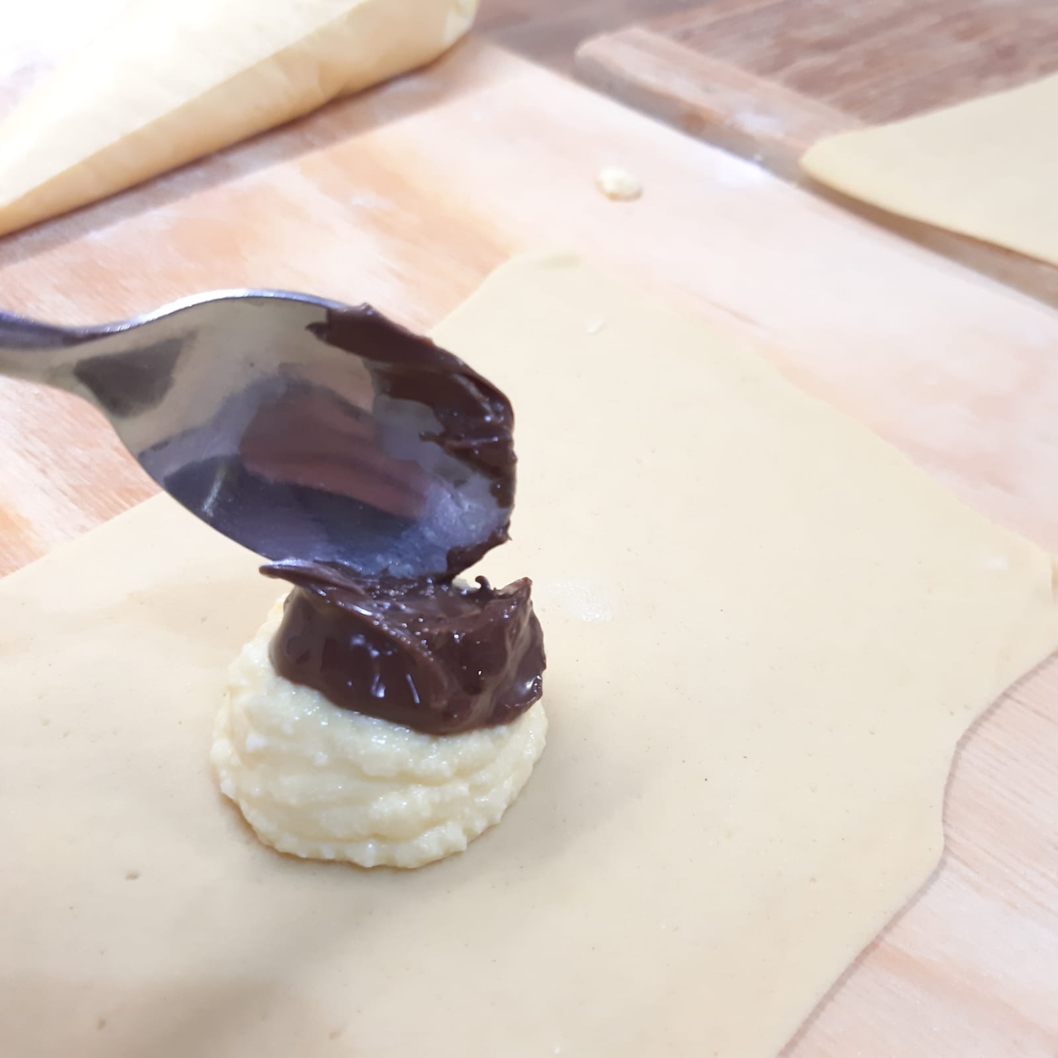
Question: what is distance between the spot at (248, 529) and the glossy chocolate at pixel (410, 645)
Report lengths in centimetres. Digits only.
Answer: 2.8

Question: Tell which is farther away: the glossy chocolate at pixel (410, 645) or the spot at (847, 463).
Answer: spot at (847, 463)

Question: What's the depth of the spot at (248, 529) in this frame in centimetres? Digits only.
Answer: 21.1

Question: Depth-wise, which is further back, the spot at (396, 463) or the spot at (586, 589)?
Answer: spot at (586, 589)

